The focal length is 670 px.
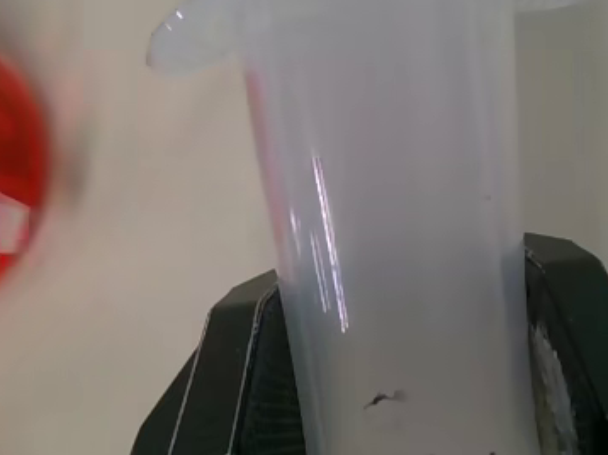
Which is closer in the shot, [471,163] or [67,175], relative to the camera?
[471,163]

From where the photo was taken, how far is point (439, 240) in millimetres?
75

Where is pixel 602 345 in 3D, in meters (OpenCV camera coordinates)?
(0.029, 0.011, 0.063)

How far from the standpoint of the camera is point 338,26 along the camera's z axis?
7.4 centimetres

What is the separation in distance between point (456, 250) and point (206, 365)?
30 millimetres

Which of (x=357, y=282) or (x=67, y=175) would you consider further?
(x=67, y=175)

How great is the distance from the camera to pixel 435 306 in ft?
0.25

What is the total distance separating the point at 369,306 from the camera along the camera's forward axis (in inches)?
3.02

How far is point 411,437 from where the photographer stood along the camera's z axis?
79 millimetres

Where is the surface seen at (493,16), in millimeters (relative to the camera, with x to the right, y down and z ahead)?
(22, -24, 76)

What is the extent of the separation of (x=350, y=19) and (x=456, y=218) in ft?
0.08

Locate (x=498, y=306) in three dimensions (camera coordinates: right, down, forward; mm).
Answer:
(23, 9, 77)

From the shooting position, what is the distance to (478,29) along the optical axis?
0.07 meters

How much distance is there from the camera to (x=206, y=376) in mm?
71

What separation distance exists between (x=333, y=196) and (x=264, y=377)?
0.85 inches

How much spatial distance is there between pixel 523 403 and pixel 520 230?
0.070 ft

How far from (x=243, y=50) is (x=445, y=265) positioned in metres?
0.04

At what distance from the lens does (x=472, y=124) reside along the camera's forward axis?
0.244ft

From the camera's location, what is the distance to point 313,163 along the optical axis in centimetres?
7.7
